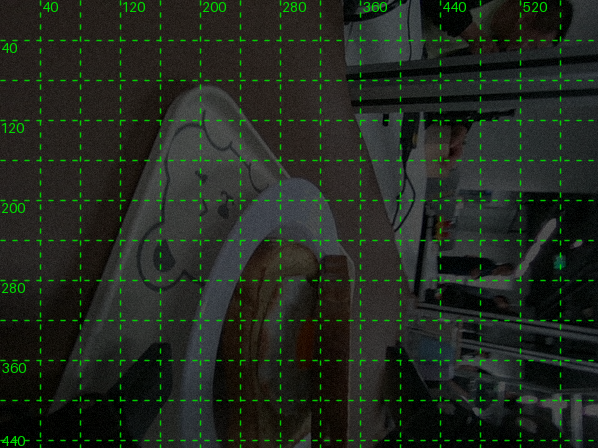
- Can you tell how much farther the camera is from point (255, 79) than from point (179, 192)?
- about 0.063 m
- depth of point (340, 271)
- about 0.279 m
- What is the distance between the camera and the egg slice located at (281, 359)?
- about 0.216 m
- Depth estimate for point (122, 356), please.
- about 0.165 m
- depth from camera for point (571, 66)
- about 0.315 m
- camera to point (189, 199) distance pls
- about 0.199 m
